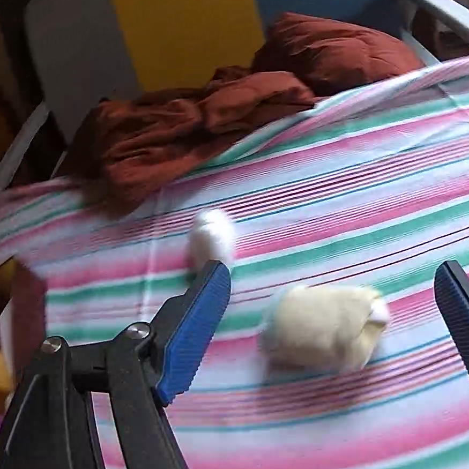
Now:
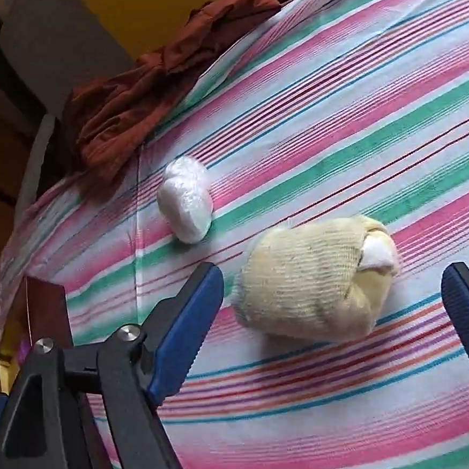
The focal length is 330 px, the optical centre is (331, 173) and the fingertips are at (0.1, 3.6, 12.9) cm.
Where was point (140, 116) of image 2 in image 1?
[170, 156]
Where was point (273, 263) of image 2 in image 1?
[303, 308]
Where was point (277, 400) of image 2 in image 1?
[271, 416]
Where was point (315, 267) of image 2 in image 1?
[336, 314]
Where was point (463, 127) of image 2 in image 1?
[443, 239]
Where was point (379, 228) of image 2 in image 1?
[380, 297]
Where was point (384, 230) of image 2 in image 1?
[383, 299]
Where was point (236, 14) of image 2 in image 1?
[277, 100]
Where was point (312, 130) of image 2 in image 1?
[328, 217]
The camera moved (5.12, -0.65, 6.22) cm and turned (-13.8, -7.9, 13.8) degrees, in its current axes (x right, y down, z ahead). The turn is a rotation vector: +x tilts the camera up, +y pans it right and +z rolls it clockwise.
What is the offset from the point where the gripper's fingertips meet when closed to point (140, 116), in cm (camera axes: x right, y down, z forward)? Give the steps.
Same point in image 1: (170, 156)
Lens distortion: too large to triangulate
Estimated depth ≈ 28.7 cm
Right of the camera ≈ -19.1 cm
Down from the camera ≈ -5.7 cm
From the fingertips = (right, down, depth) - fingertips = (-19.1, -5.7, 28.7) - (0.1, 3.6, 12.9) = (-19.2, -9.3, 15.8) cm
Is that point where the fingertips would close? no
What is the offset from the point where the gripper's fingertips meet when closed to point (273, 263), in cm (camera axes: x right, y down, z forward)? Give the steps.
Same point in image 1: (303, 308)
Lens distortion: small
With the camera's turn undone = (303, 308) rotated by (13.8, 7.9, -13.8) degrees = (371, 220)
Parallax in x = 371 - 273 = 98 px
Pixels from centre = 371 - 331 = 40 px
Depth = (focal length × move right - pixels from centre × move ahead) / parallax = (330 × 5.12 - 40 × 6.22) / 98 = (1689.6 - 248.8) / 98 = 1440.8 / 98 = 14.7 cm
Right of the camera ≈ -2.7 cm
Down from the camera ≈ 4.2 cm
From the fingertips = (right, down, depth) - fingertips = (-2.7, 4.2, 14.7) - (0.1, 3.6, 12.9) = (-2.8, 0.6, 1.8) cm
Is that point where the fingertips would close? no
